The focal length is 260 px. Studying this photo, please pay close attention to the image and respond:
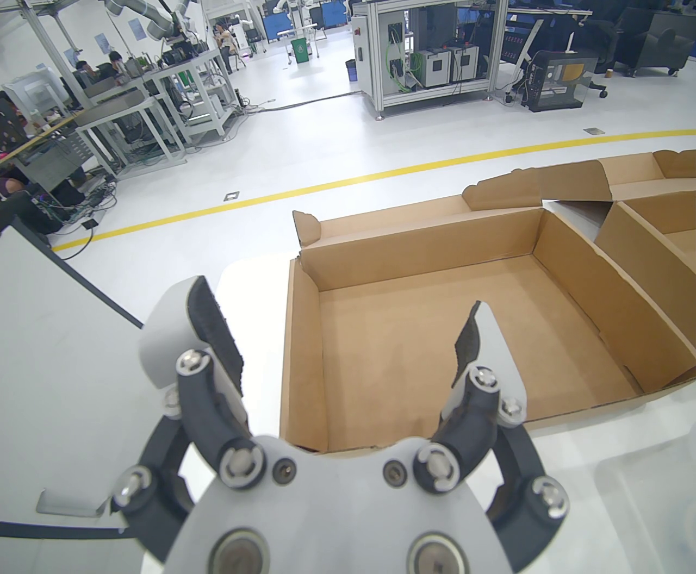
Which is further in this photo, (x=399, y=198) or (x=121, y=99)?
(x=121, y=99)

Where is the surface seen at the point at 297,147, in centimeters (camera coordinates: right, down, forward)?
(-42.4, -145.8, 261.5)

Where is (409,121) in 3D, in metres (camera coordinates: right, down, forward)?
(0.702, -1.690, 2.541)

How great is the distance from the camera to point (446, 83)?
2502 mm

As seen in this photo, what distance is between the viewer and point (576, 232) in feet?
0.873

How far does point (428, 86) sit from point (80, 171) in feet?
14.265

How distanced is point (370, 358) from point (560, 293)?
0.233 metres

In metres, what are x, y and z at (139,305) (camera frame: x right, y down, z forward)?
(-1.208, 0.091, 1.525)

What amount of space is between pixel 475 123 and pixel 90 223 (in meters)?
3.711

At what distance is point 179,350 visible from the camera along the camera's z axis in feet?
0.295

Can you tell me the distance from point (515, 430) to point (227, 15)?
749.2cm

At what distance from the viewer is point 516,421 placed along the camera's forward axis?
0.252 feet

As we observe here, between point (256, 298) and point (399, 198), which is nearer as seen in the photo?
point (256, 298)

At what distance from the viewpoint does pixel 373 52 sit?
2.276 m

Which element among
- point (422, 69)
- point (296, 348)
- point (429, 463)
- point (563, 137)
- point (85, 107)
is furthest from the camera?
point (85, 107)

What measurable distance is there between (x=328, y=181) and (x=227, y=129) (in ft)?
7.629

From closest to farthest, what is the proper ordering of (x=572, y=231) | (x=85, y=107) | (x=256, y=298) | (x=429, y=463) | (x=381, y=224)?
1. (x=429, y=463)
2. (x=572, y=231)
3. (x=256, y=298)
4. (x=381, y=224)
5. (x=85, y=107)

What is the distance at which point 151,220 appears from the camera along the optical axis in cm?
219.2

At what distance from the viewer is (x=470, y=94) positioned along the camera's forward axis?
2.753m

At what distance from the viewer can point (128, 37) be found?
3.850 meters

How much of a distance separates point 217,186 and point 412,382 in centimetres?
265.9

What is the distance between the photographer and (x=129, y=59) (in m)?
2.904

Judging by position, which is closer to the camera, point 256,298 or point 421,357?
point 421,357
